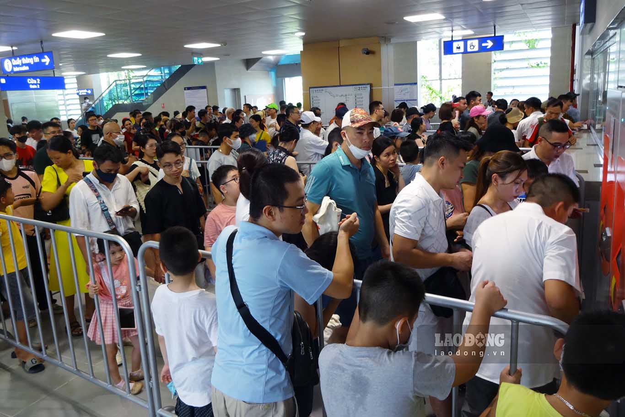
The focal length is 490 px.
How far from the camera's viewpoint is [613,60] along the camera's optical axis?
634 cm

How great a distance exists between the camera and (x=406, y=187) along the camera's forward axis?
2775 millimetres

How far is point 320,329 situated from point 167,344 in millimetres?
811

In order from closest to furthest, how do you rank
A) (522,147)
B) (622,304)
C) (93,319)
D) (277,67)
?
(622,304) → (93,319) → (522,147) → (277,67)

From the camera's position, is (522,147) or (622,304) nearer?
(622,304)

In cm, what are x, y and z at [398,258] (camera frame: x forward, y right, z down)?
(269, 47, 28)

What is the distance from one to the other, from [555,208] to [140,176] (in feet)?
13.4

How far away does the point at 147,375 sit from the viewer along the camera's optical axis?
122 inches

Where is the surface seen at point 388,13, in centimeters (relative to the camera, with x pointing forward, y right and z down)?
(997, 156, -400)

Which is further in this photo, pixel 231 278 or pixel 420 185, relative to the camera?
pixel 420 185

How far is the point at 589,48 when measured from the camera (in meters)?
9.59

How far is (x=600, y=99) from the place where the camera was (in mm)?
9266

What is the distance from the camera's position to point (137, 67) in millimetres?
22578

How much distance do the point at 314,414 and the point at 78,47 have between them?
1298cm

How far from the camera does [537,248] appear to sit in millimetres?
2107

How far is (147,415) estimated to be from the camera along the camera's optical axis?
3.49m

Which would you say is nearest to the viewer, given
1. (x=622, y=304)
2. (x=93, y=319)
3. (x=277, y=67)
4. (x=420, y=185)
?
(x=622, y=304)

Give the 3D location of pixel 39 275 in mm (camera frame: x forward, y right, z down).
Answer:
(5027, -2817, 689)

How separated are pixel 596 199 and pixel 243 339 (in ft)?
13.5

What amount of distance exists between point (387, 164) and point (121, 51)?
1302 cm

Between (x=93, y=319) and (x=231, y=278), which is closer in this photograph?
(x=231, y=278)

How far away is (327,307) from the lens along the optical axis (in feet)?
8.27

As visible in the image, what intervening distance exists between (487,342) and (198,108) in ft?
74.3
